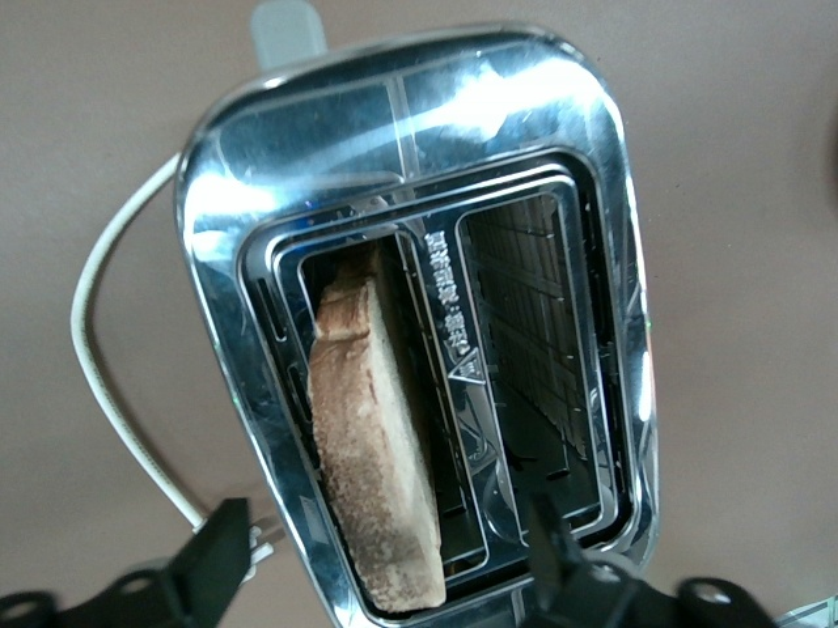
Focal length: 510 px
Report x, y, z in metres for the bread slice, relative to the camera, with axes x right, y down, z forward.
(-0.015, 0.023, 0.132)

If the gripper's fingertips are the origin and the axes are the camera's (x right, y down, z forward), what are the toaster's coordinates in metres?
(0.023, -0.114, -0.011)

